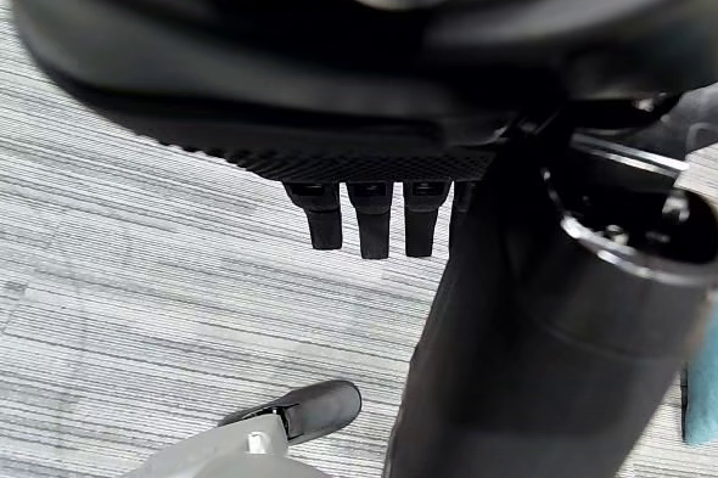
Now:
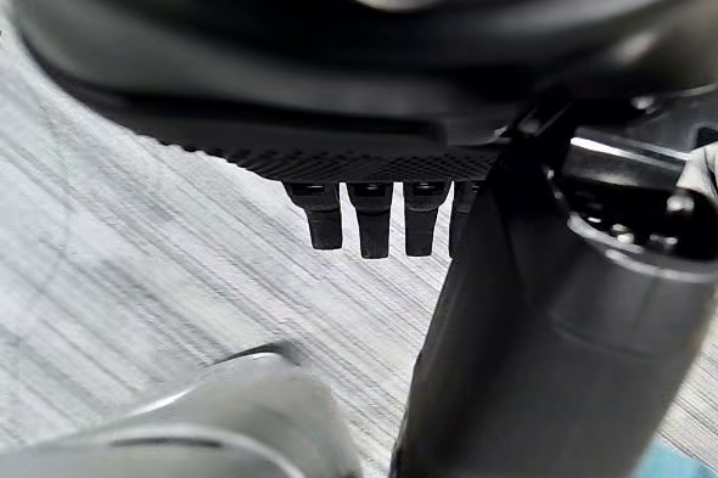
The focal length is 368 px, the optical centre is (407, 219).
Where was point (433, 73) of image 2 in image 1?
on the gripper
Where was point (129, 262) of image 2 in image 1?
[278, 251]
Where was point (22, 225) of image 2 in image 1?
[173, 260]
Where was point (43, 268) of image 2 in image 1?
[210, 287]
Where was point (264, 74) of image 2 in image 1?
on the gripper
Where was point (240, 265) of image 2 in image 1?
hidden
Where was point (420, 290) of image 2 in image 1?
hidden
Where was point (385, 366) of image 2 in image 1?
hidden
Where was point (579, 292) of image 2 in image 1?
on the gripper
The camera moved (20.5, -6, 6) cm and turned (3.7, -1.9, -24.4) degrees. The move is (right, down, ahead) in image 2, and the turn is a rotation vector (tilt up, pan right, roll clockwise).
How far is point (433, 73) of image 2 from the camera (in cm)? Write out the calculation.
Match in image 1: it moves with the camera, so can't triangulate
Estimated depth ≈ 5.5 cm
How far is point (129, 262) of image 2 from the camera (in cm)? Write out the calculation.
Match in image 1: (278, 251)
Lens distortion: small
With the camera's turn undone = (278, 251) rotated by (-3.7, 1.9, 24.4) degrees = (284, 221)
Disparity in x = 284 − 129 = 155 px
Pixels from centre = 284 − 407 = -123 px
Depth = (focal length × move right − pixels from centre × move ahead) ÷ disparity = (368 × 20.5 − (-123) × 6) ÷ 155 = (7544 − (-738)) ÷ 155 = 8282 ÷ 155 = 53.4 cm
